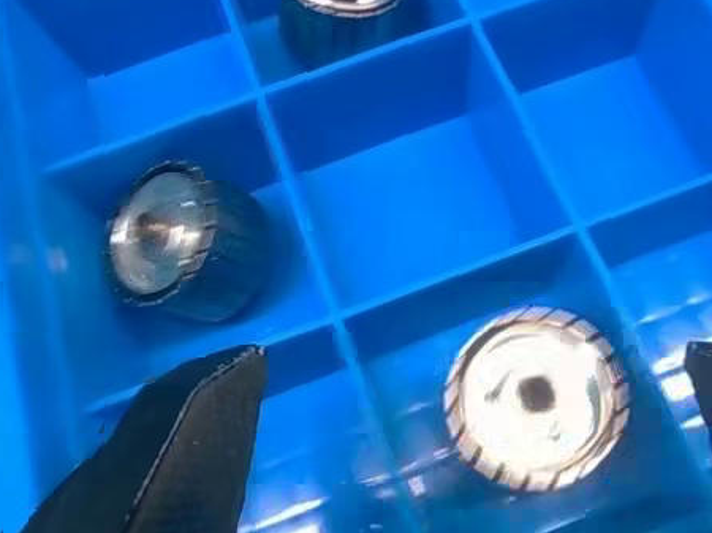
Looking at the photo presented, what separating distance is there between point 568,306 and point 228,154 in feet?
0.284

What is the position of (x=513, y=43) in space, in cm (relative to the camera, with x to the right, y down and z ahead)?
(3.8, -5.3, 14.9)

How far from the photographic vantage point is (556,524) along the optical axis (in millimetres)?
124

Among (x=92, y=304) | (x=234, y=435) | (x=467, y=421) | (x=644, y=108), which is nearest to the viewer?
(x=234, y=435)

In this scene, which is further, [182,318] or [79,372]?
[182,318]

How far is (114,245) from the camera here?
0.472 feet

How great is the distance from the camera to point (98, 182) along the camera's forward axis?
0.145 meters

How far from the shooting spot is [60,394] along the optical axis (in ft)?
0.369

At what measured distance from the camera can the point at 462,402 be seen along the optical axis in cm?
11.7

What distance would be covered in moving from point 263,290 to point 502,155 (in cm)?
6.6

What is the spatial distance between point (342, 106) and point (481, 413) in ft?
0.258

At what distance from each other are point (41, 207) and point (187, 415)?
0.265 ft

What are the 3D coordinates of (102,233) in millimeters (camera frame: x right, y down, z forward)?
(-59, -8, 152)

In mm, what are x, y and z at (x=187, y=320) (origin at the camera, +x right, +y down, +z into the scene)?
(-39, 13, 149)

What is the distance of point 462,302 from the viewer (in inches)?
5.23

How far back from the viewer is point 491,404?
0.116 m

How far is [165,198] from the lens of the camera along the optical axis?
0.141 m

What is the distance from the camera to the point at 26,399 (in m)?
0.104

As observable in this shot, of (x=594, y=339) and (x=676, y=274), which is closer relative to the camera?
(x=594, y=339)

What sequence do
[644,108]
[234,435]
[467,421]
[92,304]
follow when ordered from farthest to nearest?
[644,108] > [92,304] > [467,421] > [234,435]

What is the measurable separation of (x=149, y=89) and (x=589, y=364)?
0.139 metres

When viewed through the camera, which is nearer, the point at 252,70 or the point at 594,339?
the point at 594,339

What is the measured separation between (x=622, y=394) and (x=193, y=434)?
0.260ft
